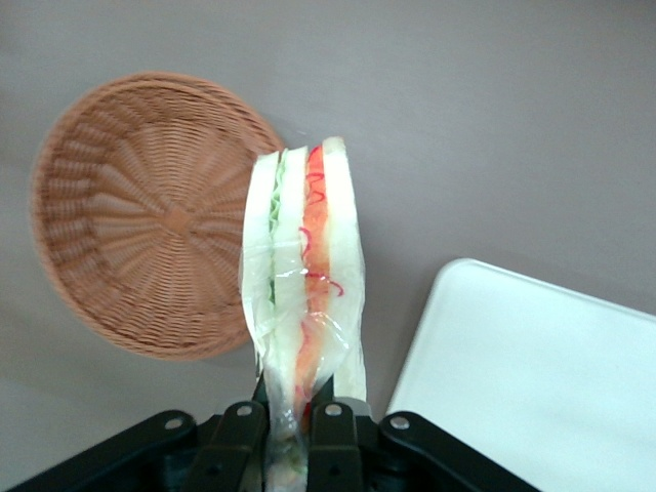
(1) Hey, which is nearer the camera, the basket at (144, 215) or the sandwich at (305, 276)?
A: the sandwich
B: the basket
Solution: A
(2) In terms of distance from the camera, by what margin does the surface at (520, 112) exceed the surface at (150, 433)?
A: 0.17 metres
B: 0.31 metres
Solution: B
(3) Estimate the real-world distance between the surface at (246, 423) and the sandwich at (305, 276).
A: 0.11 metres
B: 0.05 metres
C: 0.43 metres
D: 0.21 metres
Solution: B
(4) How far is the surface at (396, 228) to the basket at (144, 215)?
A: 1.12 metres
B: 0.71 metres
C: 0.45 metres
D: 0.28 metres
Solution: D
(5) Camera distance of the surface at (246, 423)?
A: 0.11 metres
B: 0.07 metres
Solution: A
